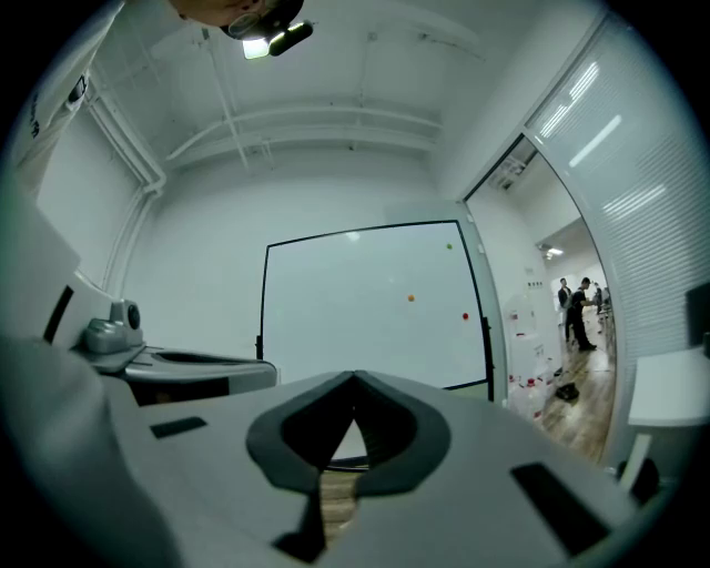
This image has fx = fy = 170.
Which has the larger distance to the camera, the spot at (249, 342) or the spot at (411, 212)?
Answer: The spot at (411, 212) is the farther one.
Is the spot at (265, 168) less than 1.2 meters out from the lens?
Answer: no
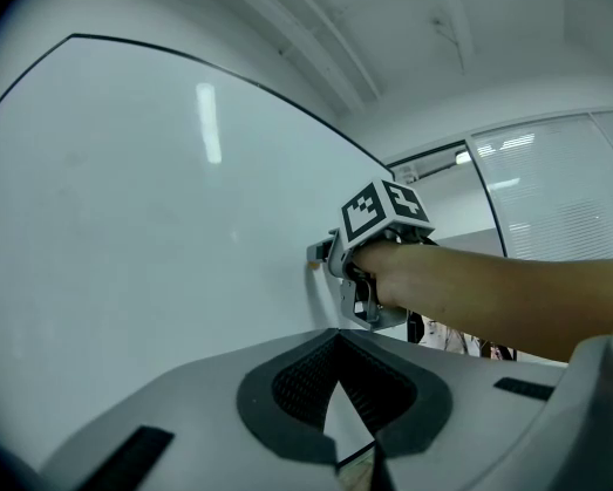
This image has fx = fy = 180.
Which has the larger distance to the camera, the spot at (306, 159) or the spot at (393, 230)?
Answer: The spot at (306, 159) is the farther one.
Is the spot at (298, 215) less than 0.2 meters out from the lens?
Answer: no
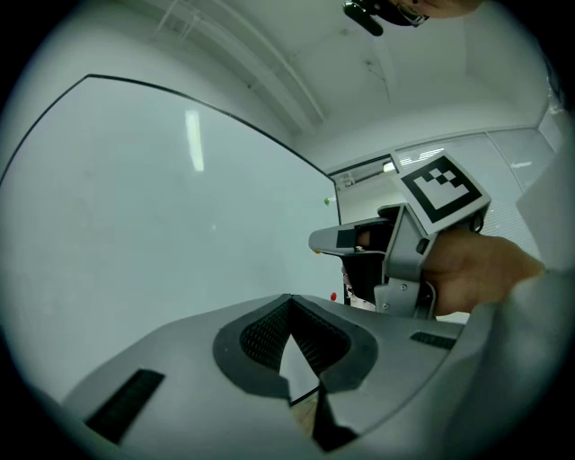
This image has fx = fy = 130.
Which has the larger distance to the camera, the spot at (364, 231) or the spot at (292, 341)?
Answer: The spot at (292, 341) is the farther one.
Is the spot at (356, 194) less than 7.7 meters out from the lens?
Answer: yes
